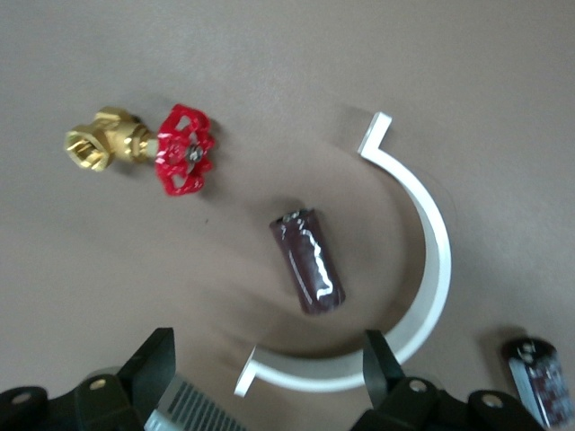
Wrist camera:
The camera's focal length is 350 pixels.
> What is the depth value of the spot at (x=415, y=340)? In m, please.
~0.216 m
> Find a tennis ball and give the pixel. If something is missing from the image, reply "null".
null
> Which of the spot at (x=481, y=212) and the spot at (x=181, y=122) is at the greater distance from the camera?
the spot at (x=481, y=212)
> Give the pixel coordinates of a dark capacitor. If something is missing from the image, reply "null".
(x=307, y=263)
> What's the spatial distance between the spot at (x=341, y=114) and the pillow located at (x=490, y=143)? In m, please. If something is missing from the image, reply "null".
null
